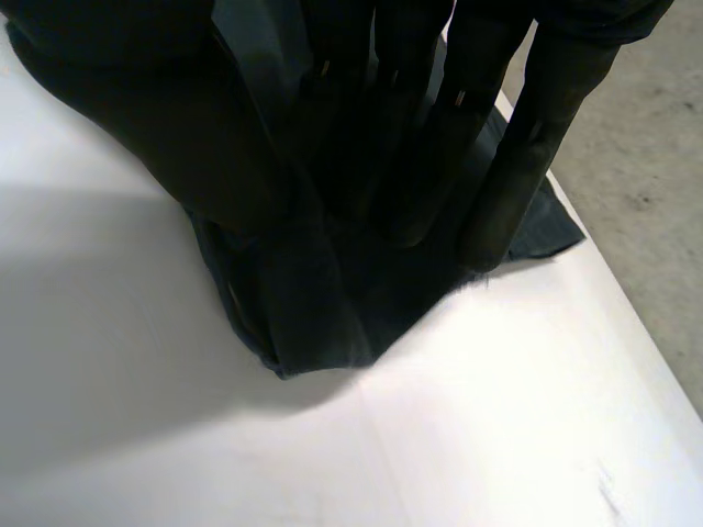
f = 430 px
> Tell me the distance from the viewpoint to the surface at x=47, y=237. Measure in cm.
Approx. 11.1 centimeters.
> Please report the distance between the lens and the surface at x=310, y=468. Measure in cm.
Approx. 12.8 centimeters.
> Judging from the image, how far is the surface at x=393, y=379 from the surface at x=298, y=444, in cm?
Approx. 5.3 centimeters.
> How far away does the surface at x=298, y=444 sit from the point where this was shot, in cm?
Approx. 12.9 centimeters.
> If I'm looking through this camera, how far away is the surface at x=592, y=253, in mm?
Approx. 543 millimeters.
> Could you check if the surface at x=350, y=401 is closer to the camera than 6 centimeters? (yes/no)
No.
